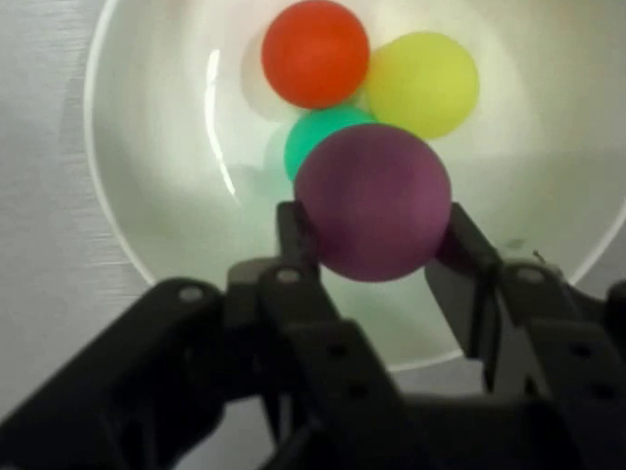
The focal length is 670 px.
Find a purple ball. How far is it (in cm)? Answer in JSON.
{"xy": [370, 178], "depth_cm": 15.6}
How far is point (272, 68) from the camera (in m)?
0.23
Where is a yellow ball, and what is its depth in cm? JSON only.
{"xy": [423, 73], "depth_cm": 23.6}
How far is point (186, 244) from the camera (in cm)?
24.2
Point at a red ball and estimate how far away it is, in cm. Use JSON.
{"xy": [314, 55], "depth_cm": 22.6}
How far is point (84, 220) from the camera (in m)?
0.30
